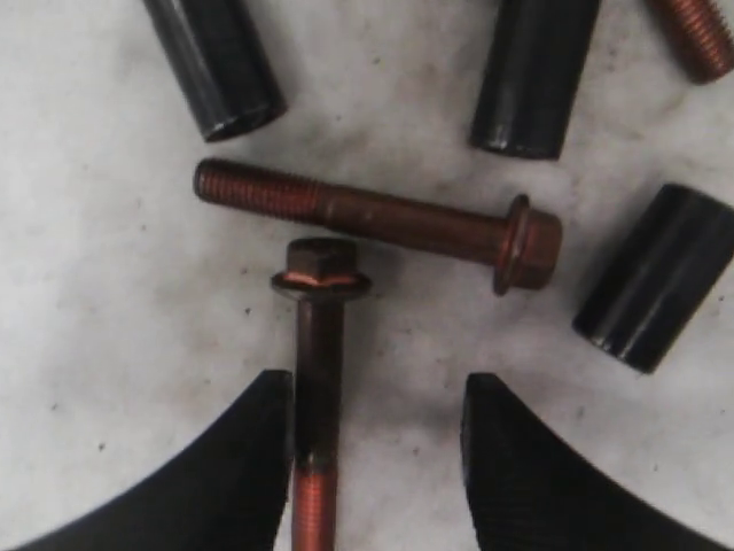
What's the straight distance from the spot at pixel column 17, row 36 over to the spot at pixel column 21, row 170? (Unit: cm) I'd say 2.8 centimeters.
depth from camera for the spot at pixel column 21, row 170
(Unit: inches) I'd estimate 4.9 inches.
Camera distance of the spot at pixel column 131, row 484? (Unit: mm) I'd estimate 136 millimeters.
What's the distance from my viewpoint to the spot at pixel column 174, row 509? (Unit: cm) Roughly 6.8 centimeters from the viewpoint.
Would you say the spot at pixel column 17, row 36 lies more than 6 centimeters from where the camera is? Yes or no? yes
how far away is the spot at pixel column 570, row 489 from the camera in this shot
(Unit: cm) Roughly 7.4 centimeters from the viewpoint.
